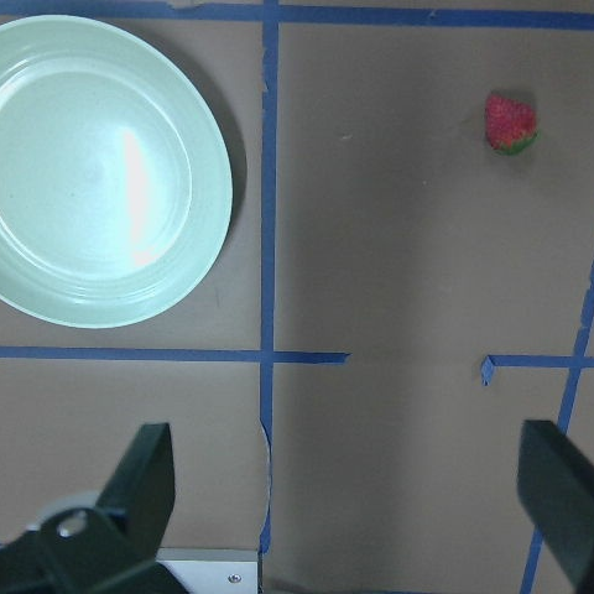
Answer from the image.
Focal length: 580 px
Distance from the jaw tips to the pale green plate at (74, 167) along the approach axis (meters)?
=> 0.243 m
left/right + up/down from the gripper axis to the pale green plate at (74, 167)
(Unit: meters)
=> 0.169 m to the left and 0.075 m up
how far is the strawberry at (511, 133) in front of gripper along the direction its pointing
(Unit: meters)
=> 0.226 m
The strawberry at (511, 133) sideways from the fingers: how far (meters)?
=> 0.113 m to the right
